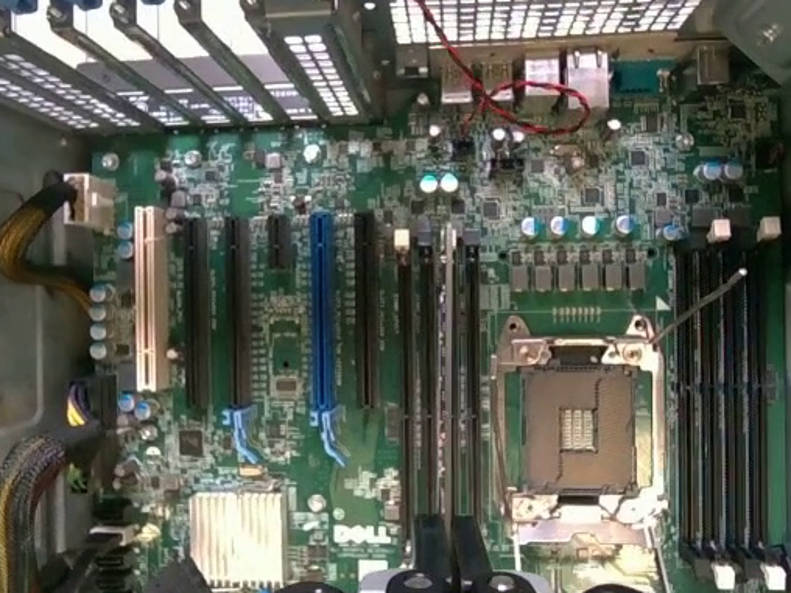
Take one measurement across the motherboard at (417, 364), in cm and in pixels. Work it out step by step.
Real size ≈ 31.9 cm
Edge pixels: (99, 369), (784, 360)
Apparent size = √((784 − 99)² + (369 − 360)²) = 685 px
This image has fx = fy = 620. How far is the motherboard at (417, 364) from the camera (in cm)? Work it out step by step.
Distance from the camera = focal length × real size ÷ apparent size = 620 × 31.9 ÷ 685 = 28.9 cm
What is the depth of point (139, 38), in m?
0.195
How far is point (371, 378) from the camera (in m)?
0.281
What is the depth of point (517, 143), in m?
0.274
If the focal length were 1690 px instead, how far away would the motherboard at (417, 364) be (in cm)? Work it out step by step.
Distance from the camera = focal length × real size ÷ apparent size = 1690 × 31.9 ÷ 685 = 78.7 cm
